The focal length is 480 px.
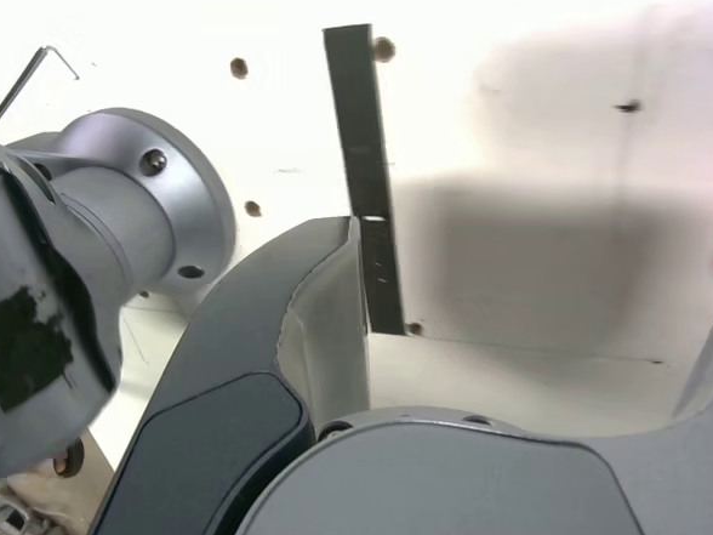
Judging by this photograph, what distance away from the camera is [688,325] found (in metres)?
0.202

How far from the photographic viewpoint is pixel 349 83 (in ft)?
0.624

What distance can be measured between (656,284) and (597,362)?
4.9cm

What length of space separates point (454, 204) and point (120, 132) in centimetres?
15.7

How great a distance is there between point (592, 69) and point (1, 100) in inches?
11.17

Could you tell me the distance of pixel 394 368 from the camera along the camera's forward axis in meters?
0.266

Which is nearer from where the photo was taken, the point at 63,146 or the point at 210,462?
the point at 210,462

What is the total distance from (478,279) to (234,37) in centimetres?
15.0

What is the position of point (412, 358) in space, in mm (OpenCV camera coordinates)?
(31, 50, 259)

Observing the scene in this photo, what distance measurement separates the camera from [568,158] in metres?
0.181

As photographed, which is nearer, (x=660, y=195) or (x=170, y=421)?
(x=170, y=421)

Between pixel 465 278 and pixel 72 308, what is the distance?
167 millimetres

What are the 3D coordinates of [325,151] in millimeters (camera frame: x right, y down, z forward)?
(-14, -52, 209)

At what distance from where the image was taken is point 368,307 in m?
0.250

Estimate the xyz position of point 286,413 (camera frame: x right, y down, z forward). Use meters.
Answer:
(-0.010, 0.021, 0.068)

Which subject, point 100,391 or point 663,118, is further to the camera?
point 100,391

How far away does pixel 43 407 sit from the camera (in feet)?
0.578

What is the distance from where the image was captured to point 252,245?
250 millimetres

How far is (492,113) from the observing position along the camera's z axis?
18.0cm

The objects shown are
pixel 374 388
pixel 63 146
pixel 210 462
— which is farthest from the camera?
pixel 374 388

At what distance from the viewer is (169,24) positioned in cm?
19.9

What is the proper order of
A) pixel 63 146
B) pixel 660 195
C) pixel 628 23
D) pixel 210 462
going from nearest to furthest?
pixel 210 462, pixel 628 23, pixel 660 195, pixel 63 146

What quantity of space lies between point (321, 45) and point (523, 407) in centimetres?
20.4
